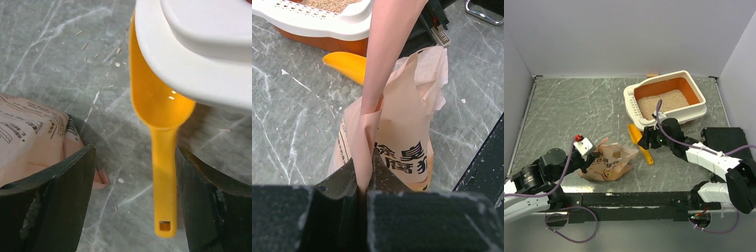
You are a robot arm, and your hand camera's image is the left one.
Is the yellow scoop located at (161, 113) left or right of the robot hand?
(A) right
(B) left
A
